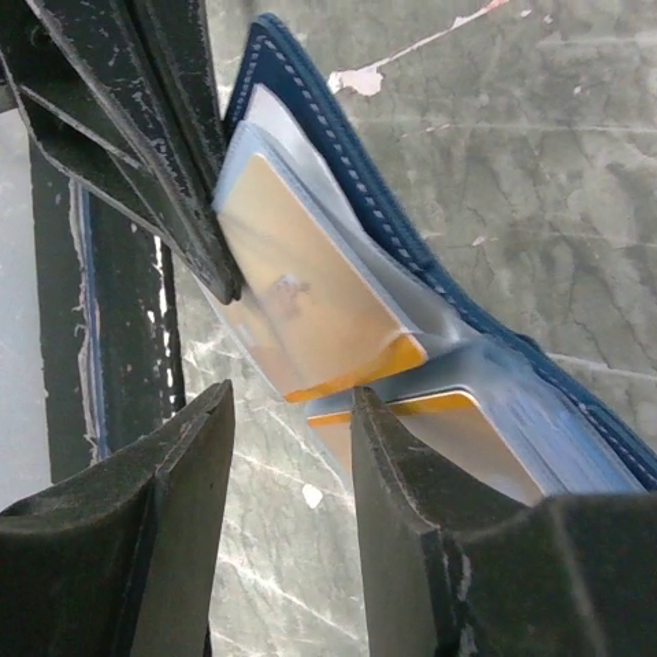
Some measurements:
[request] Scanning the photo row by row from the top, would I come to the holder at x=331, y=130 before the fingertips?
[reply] yes
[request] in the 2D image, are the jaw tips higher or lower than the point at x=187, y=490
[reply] higher
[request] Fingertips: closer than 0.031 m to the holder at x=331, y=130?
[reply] no
